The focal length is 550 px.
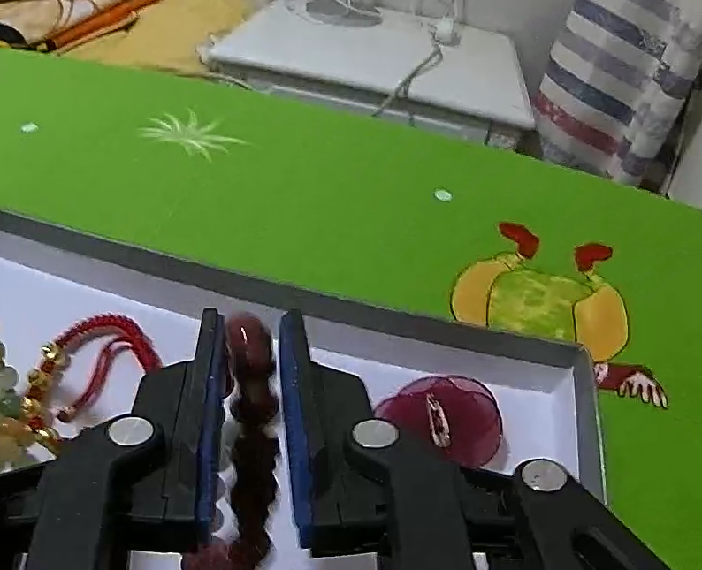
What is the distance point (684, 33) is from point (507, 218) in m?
0.438

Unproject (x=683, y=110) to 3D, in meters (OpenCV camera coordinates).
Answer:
(0.445, -0.198, 0.590)

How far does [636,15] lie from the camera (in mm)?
665

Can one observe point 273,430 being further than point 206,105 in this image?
No

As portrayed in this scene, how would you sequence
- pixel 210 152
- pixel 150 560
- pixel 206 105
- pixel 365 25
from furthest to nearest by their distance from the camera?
pixel 365 25
pixel 206 105
pixel 210 152
pixel 150 560

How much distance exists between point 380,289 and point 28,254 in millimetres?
162

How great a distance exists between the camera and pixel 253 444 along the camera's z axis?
0.381 feet

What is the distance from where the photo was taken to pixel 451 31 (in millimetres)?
901

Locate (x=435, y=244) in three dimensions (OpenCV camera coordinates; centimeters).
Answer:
(4.5, -2.0, 28.5)

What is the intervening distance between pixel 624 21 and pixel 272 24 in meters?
0.602

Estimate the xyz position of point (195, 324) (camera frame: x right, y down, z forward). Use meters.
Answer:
(-0.062, 0.017, 0.215)

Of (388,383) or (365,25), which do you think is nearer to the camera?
(388,383)

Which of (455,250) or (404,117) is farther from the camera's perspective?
(404,117)

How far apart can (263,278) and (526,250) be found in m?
0.160

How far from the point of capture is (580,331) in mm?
256

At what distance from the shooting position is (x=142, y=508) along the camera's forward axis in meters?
0.070

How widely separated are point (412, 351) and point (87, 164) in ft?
0.696

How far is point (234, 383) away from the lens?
0.396 ft

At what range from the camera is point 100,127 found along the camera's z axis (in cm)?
31.3

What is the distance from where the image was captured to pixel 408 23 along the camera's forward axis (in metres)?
0.978

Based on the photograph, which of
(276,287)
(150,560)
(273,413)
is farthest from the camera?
(276,287)

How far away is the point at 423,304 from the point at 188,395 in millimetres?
172

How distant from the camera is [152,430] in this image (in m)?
0.080
